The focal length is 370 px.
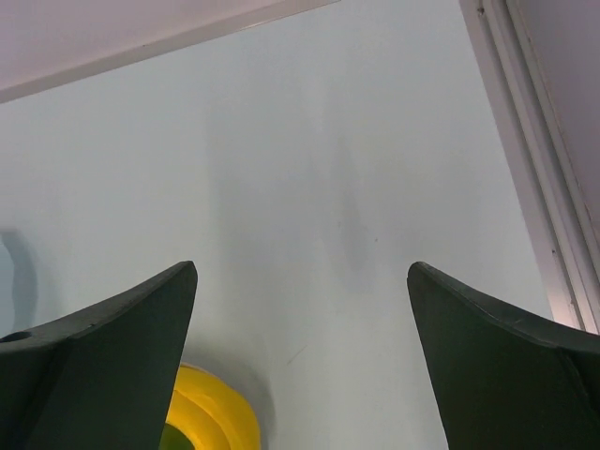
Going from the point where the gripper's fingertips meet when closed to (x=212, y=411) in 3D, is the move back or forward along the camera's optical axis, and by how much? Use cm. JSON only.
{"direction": "forward", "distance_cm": 17.3}

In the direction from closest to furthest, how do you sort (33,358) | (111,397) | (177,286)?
(33,358)
(111,397)
(177,286)

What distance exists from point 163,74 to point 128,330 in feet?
1.547

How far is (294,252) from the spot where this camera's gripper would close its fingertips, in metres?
0.255

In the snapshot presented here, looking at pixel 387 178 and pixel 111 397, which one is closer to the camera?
pixel 111 397

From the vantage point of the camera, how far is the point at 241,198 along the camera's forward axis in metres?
0.430

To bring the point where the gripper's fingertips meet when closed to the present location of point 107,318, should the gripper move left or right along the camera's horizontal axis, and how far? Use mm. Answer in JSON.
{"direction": "left", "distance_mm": 45}

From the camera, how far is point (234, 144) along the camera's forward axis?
0.447m

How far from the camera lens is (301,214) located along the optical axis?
41.3 cm

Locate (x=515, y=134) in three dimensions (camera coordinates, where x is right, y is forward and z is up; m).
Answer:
(0.236, 0.398, 0.099)

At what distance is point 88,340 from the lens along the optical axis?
0.077 meters

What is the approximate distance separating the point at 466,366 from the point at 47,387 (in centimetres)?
9.5

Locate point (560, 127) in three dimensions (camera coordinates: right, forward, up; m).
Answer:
(0.262, 0.364, 0.097)

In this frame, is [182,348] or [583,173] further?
[583,173]

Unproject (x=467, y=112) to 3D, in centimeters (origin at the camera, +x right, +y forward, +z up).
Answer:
(18.6, 40.6, 12.4)

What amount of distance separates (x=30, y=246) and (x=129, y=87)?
242 mm

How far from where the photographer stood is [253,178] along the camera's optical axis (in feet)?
1.420

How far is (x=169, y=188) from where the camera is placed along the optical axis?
449mm

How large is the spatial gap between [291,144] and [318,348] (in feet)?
0.755

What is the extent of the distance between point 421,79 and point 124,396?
43.4cm

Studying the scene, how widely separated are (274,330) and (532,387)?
340mm

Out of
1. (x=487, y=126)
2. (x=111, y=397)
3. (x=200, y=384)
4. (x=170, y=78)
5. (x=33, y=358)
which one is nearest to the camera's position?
(x=33, y=358)

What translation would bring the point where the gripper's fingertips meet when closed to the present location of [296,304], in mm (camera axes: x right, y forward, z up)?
(-3, 243, -67)

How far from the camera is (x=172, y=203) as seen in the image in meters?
0.444

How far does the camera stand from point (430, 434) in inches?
13.59

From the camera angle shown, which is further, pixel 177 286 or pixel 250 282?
pixel 250 282

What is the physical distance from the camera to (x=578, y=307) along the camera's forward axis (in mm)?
350
